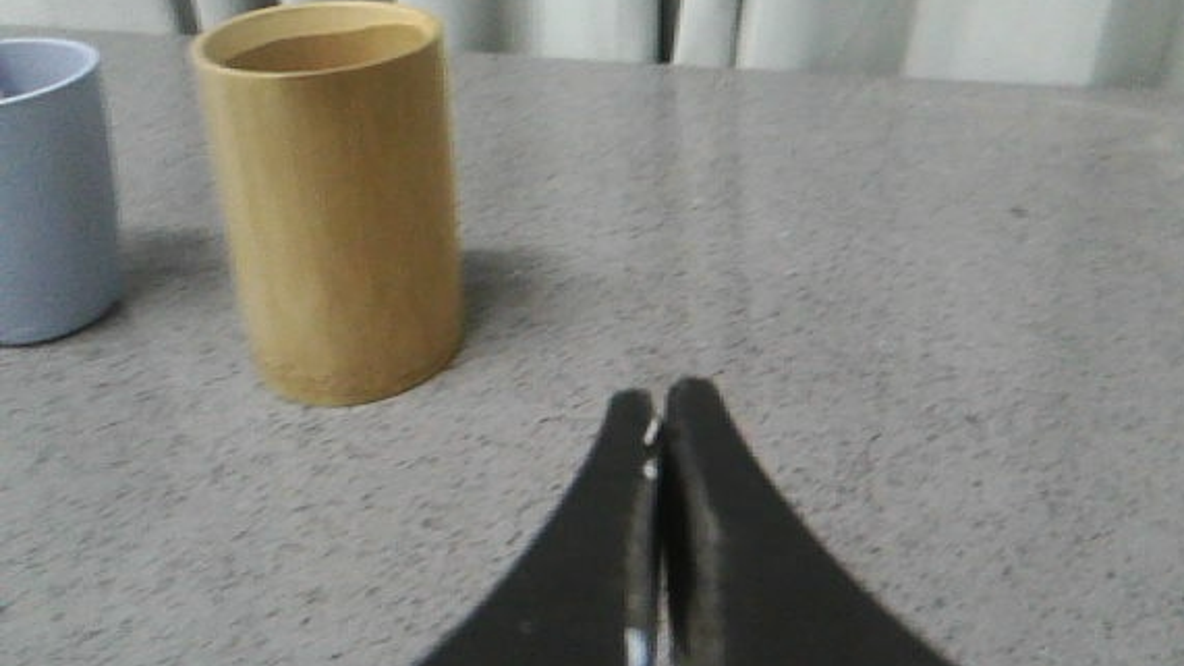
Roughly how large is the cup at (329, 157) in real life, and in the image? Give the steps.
Physical span ≈ 14.7 cm
Edge pixels: (312, 4), (357, 402)
Span in pixels = √((357 - 312)² + (402 - 4)²) = 401 px
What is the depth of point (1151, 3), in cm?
67.3
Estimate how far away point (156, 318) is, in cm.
42.3
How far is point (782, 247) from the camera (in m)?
0.48
